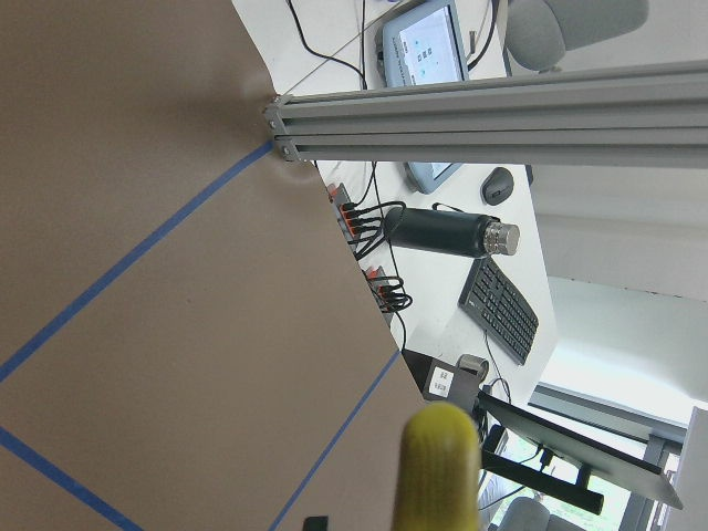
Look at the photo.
Looking through the camera, the surface at (111, 56) is about 427 mm away.
Looking through the camera, the surface at (583, 21) is about 1598 mm away.
Looking through the camera, the surface at (318, 398) is about 686 mm away.
